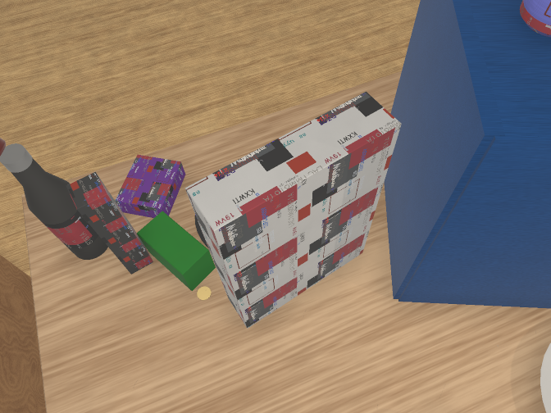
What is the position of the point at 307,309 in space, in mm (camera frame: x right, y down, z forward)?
(47, 150, 635)

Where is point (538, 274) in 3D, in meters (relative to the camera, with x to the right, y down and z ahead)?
(0.319, 0.083, 0.526)

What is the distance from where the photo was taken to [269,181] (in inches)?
15.57

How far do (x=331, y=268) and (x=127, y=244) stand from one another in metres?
0.29

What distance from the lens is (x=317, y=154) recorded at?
1.343 ft

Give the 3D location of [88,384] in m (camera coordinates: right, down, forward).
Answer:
(-0.253, 0.241, 0.594)

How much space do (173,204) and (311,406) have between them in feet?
1.26

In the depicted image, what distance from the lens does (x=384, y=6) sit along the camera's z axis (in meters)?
2.12

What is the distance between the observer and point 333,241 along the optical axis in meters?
0.56

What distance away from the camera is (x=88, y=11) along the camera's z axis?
218.5 cm

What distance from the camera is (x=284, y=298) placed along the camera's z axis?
0.62 metres

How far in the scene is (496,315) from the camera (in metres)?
0.62

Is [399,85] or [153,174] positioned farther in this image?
[153,174]

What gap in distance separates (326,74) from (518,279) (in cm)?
150.3

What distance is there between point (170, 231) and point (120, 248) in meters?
0.07

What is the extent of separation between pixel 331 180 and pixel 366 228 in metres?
0.19

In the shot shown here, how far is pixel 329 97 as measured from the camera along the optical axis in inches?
33.62

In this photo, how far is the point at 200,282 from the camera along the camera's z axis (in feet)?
2.17

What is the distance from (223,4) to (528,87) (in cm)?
208.8
